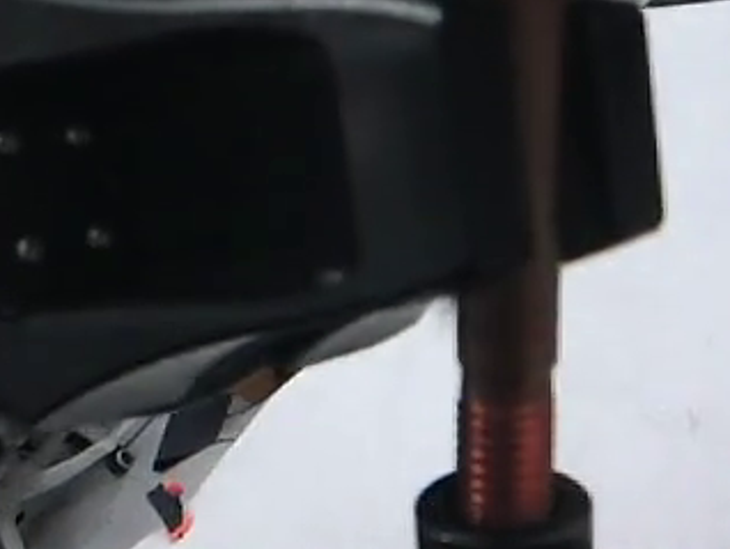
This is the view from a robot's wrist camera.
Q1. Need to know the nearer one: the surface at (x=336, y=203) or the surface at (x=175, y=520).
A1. surface at (x=336, y=203)

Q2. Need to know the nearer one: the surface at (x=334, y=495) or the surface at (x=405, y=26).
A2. surface at (x=405, y=26)

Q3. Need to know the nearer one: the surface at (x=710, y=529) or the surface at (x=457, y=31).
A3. surface at (x=457, y=31)

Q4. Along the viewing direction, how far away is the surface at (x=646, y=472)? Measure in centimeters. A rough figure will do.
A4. 43

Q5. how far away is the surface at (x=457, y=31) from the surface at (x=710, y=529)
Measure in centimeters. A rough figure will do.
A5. 33

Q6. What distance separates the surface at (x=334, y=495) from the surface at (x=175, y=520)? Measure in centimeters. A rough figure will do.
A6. 13

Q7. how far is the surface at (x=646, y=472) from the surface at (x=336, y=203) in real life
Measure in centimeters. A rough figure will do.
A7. 35

